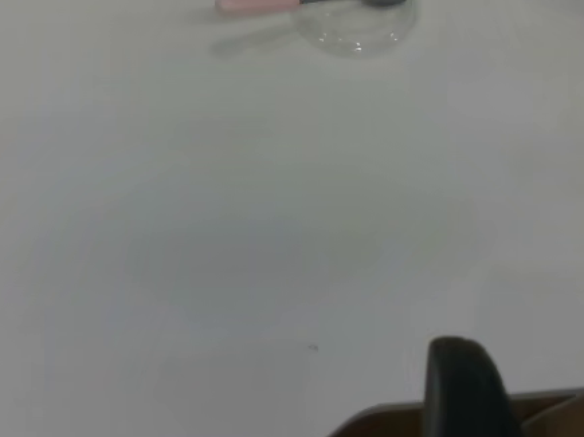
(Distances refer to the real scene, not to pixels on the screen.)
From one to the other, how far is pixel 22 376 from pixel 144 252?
0.319 ft

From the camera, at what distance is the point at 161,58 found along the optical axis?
1.812ft

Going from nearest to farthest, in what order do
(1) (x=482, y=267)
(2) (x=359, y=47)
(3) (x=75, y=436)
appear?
(3) (x=75, y=436) < (1) (x=482, y=267) < (2) (x=359, y=47)

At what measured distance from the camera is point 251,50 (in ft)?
1.83

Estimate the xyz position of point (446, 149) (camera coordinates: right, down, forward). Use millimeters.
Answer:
(100, -45, 531)

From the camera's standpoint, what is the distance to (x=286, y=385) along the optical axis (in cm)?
46.6

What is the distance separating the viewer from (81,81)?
542 mm

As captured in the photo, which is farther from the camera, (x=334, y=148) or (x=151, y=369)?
(x=334, y=148)

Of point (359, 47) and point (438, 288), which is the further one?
point (359, 47)

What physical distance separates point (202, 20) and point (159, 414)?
270 millimetres

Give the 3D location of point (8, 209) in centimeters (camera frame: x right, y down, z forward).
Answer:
(-17.3, -0.5, 50.3)

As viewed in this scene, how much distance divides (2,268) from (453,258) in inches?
10.61

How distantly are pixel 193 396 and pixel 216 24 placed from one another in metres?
0.26

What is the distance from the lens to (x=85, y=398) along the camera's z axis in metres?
0.46

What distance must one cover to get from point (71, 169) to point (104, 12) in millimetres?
123

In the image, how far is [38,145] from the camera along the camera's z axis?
52.2 cm

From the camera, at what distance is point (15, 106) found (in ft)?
1.75

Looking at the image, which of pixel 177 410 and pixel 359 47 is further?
pixel 359 47

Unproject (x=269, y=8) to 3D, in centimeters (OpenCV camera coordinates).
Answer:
(-1.6, -14.6, 56.8)

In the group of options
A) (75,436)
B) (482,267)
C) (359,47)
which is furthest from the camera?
(359,47)

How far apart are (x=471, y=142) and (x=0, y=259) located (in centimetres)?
30.2

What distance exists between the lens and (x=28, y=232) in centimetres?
49.8

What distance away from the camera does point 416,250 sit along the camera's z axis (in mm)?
502
